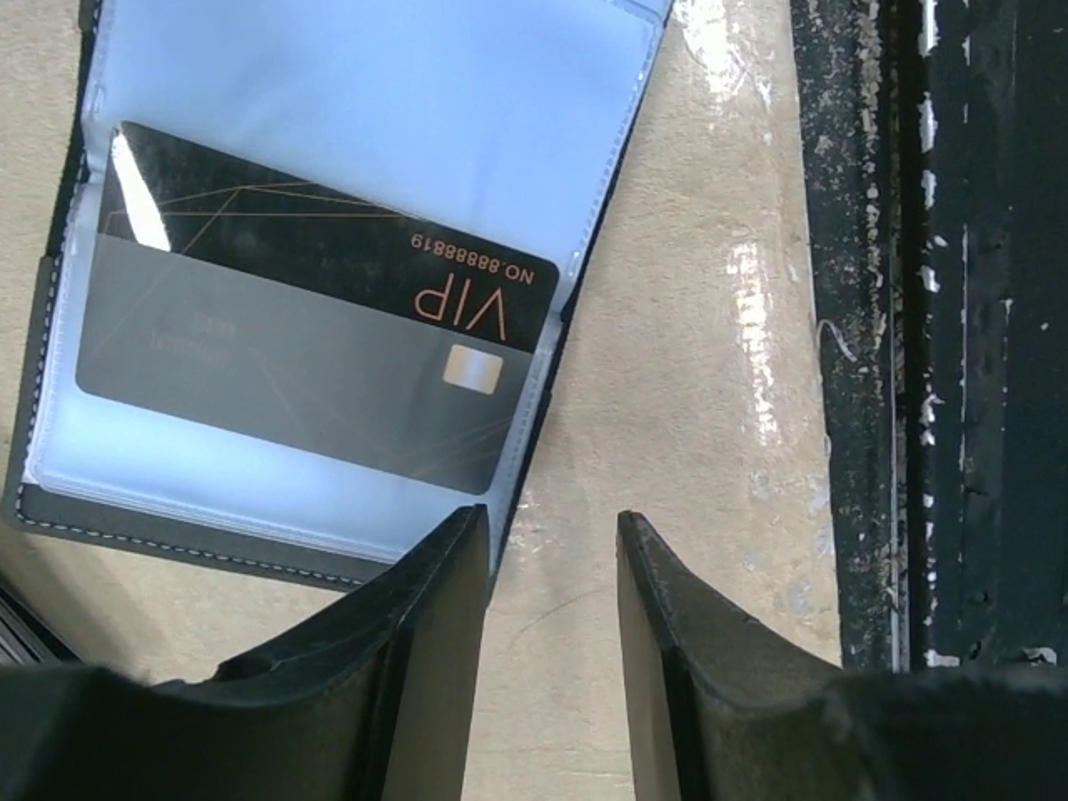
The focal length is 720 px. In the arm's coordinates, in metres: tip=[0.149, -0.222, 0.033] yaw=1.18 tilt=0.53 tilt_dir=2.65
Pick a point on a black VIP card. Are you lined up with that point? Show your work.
Black VIP card: at (321, 251)
Where the gripper would land: (547, 472)
Error right in the image ≈ -0.045 m
Error up in the image ≈ 0.054 m
Image right, in the arm's axes = (cos(yaw), sin(yaw)) = (cos(1.18), sin(1.18)) = (0.381, 0.925)
Image up, in the arm's axes = (-sin(yaw), cos(yaw)) = (-0.925, 0.381)
Move = error right × image right + error up × image up = -0.045 × (0.381, 0.925) + 0.054 × (-0.925, 0.381) = (-0.067, -0.021) m
Target = tip + move = (0.149, -0.222) + (-0.067, -0.021) = (0.082, -0.243) m
Distance to move = √((-0.067)² + (-0.021)²) = 0.070 m
Lined up (within 0.02 m)? 0.070 ≥ 0.02, so no
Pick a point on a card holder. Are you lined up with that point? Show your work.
Card holder: at (354, 100)
Where the gripper would land: (547, 472)
Error right in the image ≈ -0.037 m
Error up in the image ≈ 0.082 m
Image right, in the arm's axes = (cos(yaw), sin(yaw)) = (cos(1.18), sin(1.18)) = (0.381, 0.925)
Image up, in the arm's axes = (-sin(yaw), cos(yaw)) = (-0.925, 0.381)
Move = error right × image right + error up × image up = -0.037 × (0.381, 0.925) + 0.082 × (-0.925, 0.381) = (-0.090, -0.003) m
Target = tip + move = (0.149, -0.222) + (-0.090, -0.003) = (0.059, -0.225) m
Distance to move = √((-0.090)² + (-0.003)²) = 0.090 m
Lined up (within 0.02 m)? 0.090 ≥ 0.02, so no
